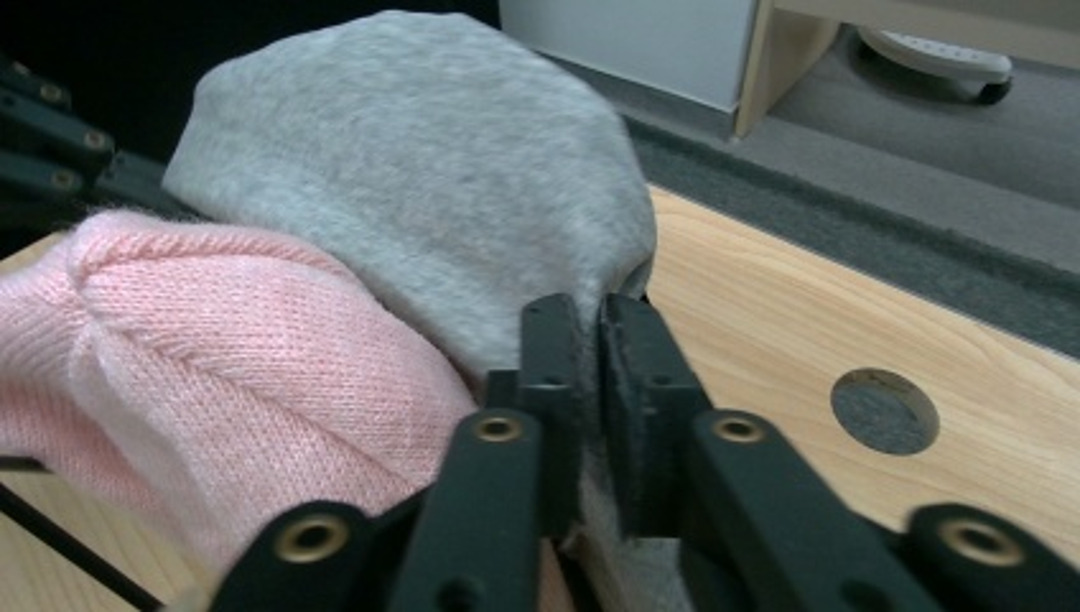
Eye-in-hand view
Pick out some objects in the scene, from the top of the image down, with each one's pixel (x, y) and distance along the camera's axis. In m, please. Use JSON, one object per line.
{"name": "white cabinet", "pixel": [691, 49], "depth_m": 1.322}
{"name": "pink knitted cloth", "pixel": [207, 383], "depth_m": 0.091}

